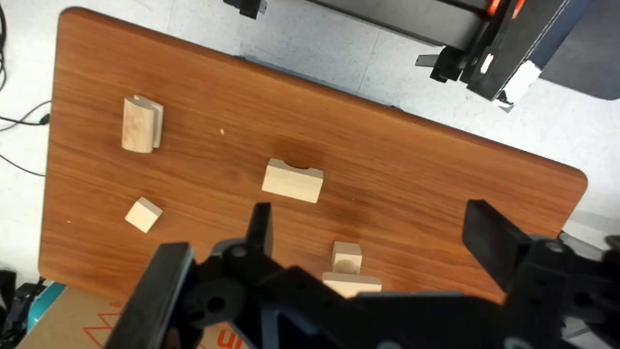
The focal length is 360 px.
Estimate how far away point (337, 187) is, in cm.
41.5
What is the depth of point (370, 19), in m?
0.395
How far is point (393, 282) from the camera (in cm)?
45.5
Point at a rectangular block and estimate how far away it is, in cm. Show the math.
Pixel: (291, 182)
Opposite edges: (265, 173), (320, 187)
Size in the image = √((320 − 265)² + (187 − 173)²) = 57 px
True size ≈ 6.2 cm
Distance = focal length × true size ÷ size in the image = 360 × 6.2 ÷ 57 = 39.2 cm
